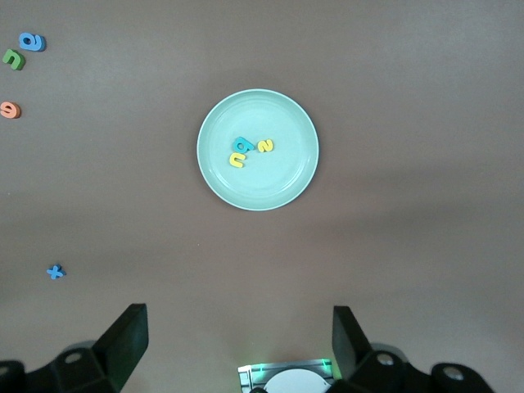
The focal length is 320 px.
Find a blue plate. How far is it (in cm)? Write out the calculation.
Location: (272, 178)
Edges: (197, 149), (318, 149)
Apparent span = 318 - 197 = 121 px
Physical span ≈ 19.7 cm
Distance = focal length · physical span / apparent span = 320 · 19.7 / 121 = 52.1 cm
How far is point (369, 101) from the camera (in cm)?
51.8
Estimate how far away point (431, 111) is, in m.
0.523
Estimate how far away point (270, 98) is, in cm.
50.4
